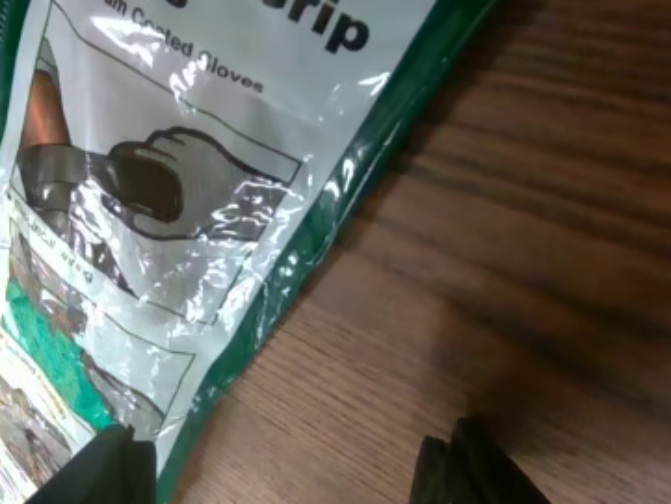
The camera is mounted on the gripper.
Seen from the camera, the point at (610, 0) lies at a depth of 6.9 cm.
Of the two, the point at (67, 118) and the point at (489, 71), the farther is the point at (67, 118).
The scene depth at the point at (409, 285) is 9.6 cm.
Along the camera's viewing axis, the point at (129, 186) is 10.0 cm out.
Along the camera's viewing axis, the point at (203, 173) is 9.3 cm out.
The picture puts the point at (552, 244) at a depth of 8.2 cm.
